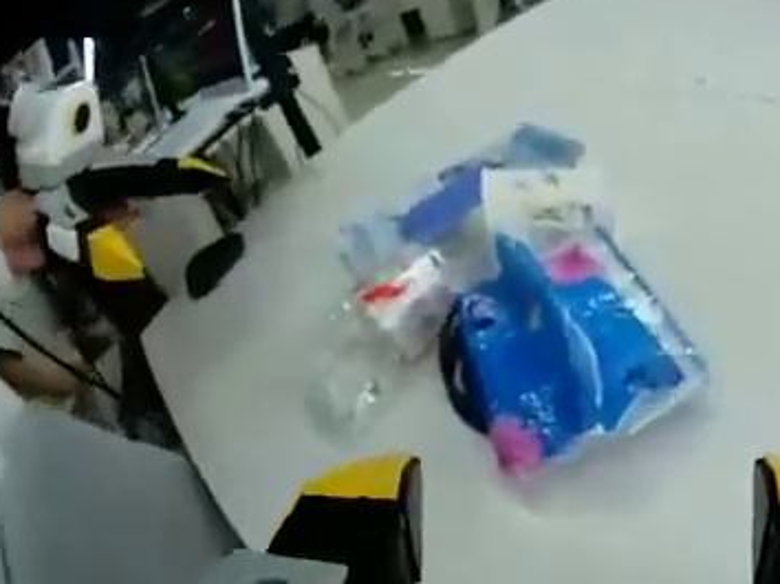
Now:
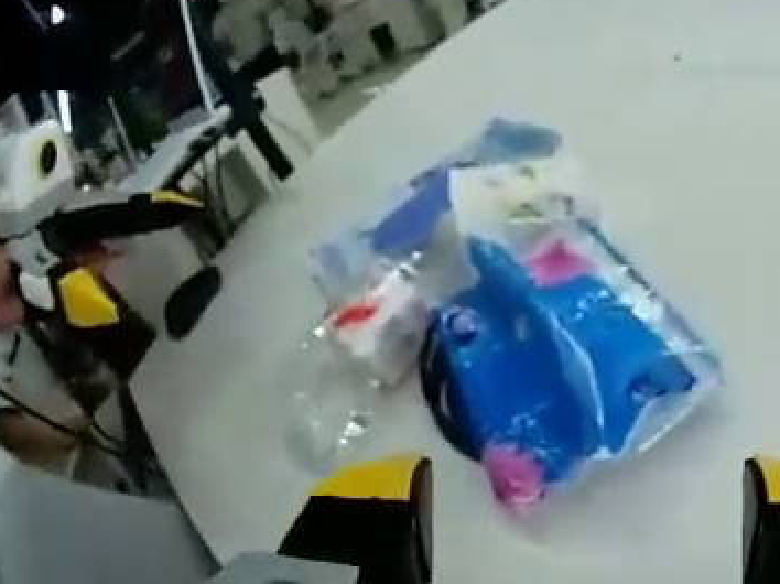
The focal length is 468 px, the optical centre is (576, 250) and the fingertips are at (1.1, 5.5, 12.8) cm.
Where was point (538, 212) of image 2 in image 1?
[559, 217]
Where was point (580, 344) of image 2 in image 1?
[587, 337]
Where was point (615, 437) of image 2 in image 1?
[610, 417]
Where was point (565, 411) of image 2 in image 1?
[567, 392]
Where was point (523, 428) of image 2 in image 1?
[529, 406]
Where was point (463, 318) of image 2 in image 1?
[482, 306]
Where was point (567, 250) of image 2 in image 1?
[582, 253]
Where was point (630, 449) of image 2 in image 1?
[622, 430]
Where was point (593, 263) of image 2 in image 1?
[604, 267]
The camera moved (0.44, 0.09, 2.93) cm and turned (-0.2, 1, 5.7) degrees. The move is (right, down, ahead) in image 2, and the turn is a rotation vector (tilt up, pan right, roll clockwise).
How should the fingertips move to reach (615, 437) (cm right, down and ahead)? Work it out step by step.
Match in image 1: (610, 417)
Lens distortion: too large to triangulate
Estimated depth ≈ 15.9 cm
Right of the camera ≈ 1.4 cm
Down from the camera ≈ 6.8 cm
Offset = (right, down, depth) - fingertips = (1.4, 6.8, 15.9) - (1.1, 5.5, 12.8) = (0.3, 1.3, 3.1) cm
Between the fingers? no
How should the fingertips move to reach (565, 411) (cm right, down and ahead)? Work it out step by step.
Match in image 1: (567, 392)
Lens distortion: small
Corrected for the turn = (567, 392) rotated by (0.2, -1, -5.7) degrees = (573, 391)
Shift in y = 391 - 411 = -20 px
Pixels from centre = 391 - 250 = 141 px
Depth = (focal length · move down - pixels from centre · move ahead) / shift = (468 · 0.09 - 141 · 2.93) / (-20) = (42.12 - 413.13) / (-20) = -371.01 / (-20) = 18.6 cm
Right of the camera ≈ -0.5 cm
Down from the camera ≈ 6.7 cm
Offset = (right, down, depth) - fingertips = (-0.5, 6.7, 18.6) - (1.1, 5.5, 12.8) = (-1.6, 1.2, 5.8) cm
Between the fingers? no
